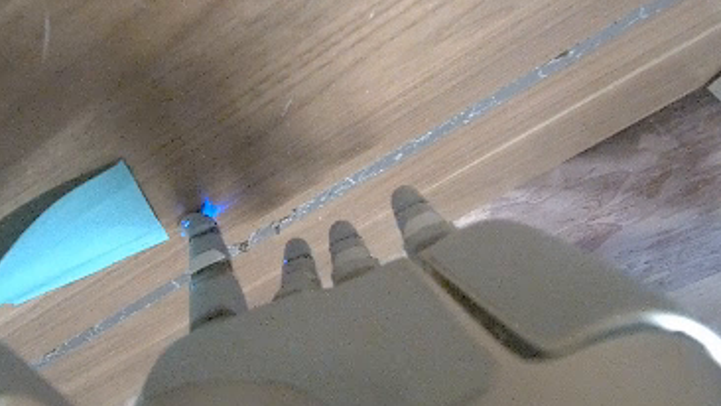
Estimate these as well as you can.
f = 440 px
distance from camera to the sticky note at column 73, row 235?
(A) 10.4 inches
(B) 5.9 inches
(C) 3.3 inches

(B) 5.9 inches

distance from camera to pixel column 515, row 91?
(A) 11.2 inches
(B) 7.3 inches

(A) 11.2 inches

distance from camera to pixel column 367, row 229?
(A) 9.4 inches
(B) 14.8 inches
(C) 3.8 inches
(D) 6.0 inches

(B) 14.8 inches

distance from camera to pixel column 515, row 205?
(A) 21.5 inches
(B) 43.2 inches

(A) 21.5 inches

